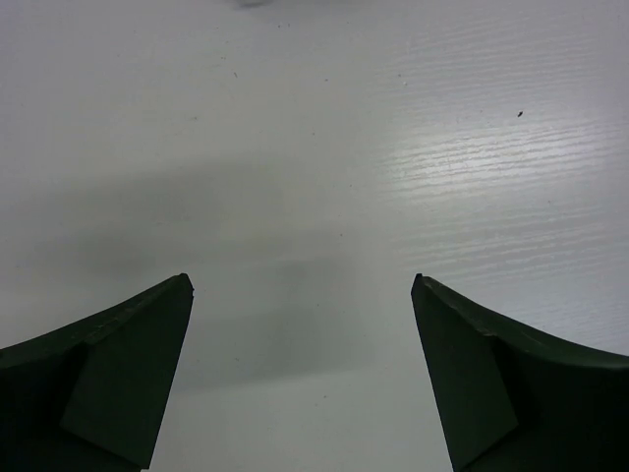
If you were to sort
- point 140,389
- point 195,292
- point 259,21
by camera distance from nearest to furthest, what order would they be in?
1. point 140,389
2. point 259,21
3. point 195,292

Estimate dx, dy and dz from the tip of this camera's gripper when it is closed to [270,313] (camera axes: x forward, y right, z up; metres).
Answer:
(0.079, -0.021, -0.027)

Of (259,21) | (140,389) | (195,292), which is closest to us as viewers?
(140,389)

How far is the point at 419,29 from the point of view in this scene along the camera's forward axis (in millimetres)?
205

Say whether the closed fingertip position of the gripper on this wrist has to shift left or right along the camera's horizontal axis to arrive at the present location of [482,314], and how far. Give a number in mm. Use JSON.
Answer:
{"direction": "right", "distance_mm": 49}

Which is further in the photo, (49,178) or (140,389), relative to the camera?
(49,178)

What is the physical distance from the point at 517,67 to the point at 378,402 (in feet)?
0.681

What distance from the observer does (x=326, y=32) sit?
206 mm

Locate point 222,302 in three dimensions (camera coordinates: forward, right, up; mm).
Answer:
(228, -57, -39)

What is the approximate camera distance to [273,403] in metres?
0.236

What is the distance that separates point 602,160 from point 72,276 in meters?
0.313

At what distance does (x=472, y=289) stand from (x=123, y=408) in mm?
188

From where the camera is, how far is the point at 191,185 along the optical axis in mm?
219

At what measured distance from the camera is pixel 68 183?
0.221 meters

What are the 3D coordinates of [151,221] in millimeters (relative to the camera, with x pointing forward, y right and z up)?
(223, -97, 9)

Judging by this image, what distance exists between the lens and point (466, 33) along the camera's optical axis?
20.5cm

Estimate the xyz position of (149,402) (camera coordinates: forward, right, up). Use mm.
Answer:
(113, -50, -49)

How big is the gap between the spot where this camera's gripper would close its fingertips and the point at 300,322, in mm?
86

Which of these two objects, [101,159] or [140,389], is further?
[101,159]

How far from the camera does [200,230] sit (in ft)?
0.730

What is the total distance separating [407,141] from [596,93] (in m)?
0.105

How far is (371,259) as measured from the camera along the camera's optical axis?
222 millimetres

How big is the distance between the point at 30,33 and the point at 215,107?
4.30 inches

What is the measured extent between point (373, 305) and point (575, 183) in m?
0.132

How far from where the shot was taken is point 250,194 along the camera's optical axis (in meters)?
0.219

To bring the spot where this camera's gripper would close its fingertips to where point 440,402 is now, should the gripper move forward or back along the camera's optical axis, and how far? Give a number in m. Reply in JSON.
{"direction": "back", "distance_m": 0.032}

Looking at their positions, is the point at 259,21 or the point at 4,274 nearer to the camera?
the point at 259,21
